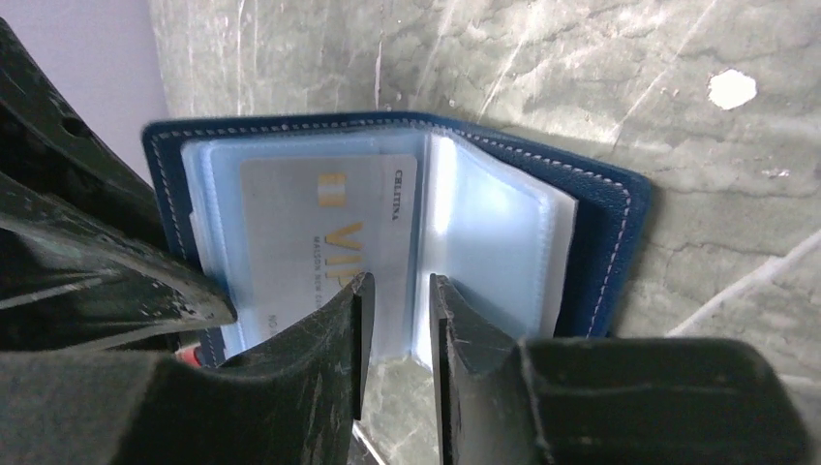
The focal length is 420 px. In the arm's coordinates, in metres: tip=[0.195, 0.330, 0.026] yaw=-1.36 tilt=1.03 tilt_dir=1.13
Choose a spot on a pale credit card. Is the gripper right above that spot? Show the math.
Pale credit card: at (326, 203)
Going straight down, the gripper lands at: (402, 283)
Gap right in the image ≈ -0.005 m
Gap up in the image ≈ 0.032 m
Image right, in the arm's axes = (cos(yaw), sin(yaw)) = (cos(-1.36), sin(-1.36)) = (0.209, -0.978)
Image up, in the arm's axes = (-sin(yaw), cos(yaw)) = (0.978, 0.209)
Move = gap right · image right + gap up · image up = -0.005 · (0.209, -0.978) + 0.032 · (0.978, 0.209) = (0.030, 0.012) m
Target = tip + move = (0.195, 0.330) + (0.030, 0.012) = (0.225, 0.342) m
Length of the move = √(0.030² + 0.012²) = 0.032 m
Lined up (within 0.02 m)? 0.032 ≥ 0.02, so no
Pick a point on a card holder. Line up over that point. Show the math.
Card holder: at (608, 189)
Going straight down, the gripper lands at: (402, 283)
Gap right in the image ≈ 0.063 m
Gap up in the image ≈ 0.043 m
Image right, in the arm's axes = (cos(yaw), sin(yaw)) = (cos(-1.36), sin(-1.36)) = (0.209, -0.978)
Image up, in the arm's axes = (-sin(yaw), cos(yaw)) = (0.978, 0.209)
Move = gap right · image right + gap up · image up = 0.063 · (0.209, -0.978) + 0.043 · (0.978, 0.209) = (0.055, -0.053) m
Target = tip + move = (0.195, 0.330) + (0.055, -0.053) = (0.250, 0.277) m
Length of the move = √(0.055² + (-0.053)²) = 0.076 m
Lined up to begin with (within 0.02 m)? 0.076 ≥ 0.02, so no
